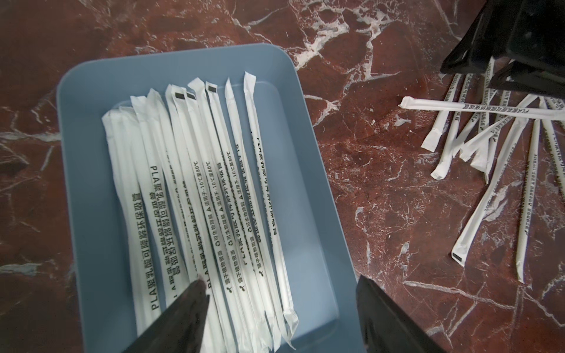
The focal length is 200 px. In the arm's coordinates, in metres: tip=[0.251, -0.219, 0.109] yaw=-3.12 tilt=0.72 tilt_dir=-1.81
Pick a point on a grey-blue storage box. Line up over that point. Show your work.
Grey-blue storage box: at (103, 82)
Where the gripper would land: (261, 258)
Offset right in the picture ≈ -0.135 m
Offset up in the picture ≈ 0.136 m
Picture right, in the arm's axes = (cos(yaw), sin(yaw)) = (cos(-3.12), sin(-3.12)) = (-1.000, -0.022)
Picture up, in the arm's axes = (-sin(yaw), cos(yaw)) = (0.022, -1.000)
Move = offset right × picture right + offset up × picture up = -0.135 × (-1.000, -0.022) + 0.136 × (0.022, -1.000) = (0.138, -0.133) m
New position = tip + move = (0.251, -0.219) + (0.138, -0.133) = (0.389, -0.352) m
Length of the move = √(0.138² + (-0.133)²) = 0.192 m
Already lined up (within 0.02 m)? 0.192 ≥ 0.02, so no
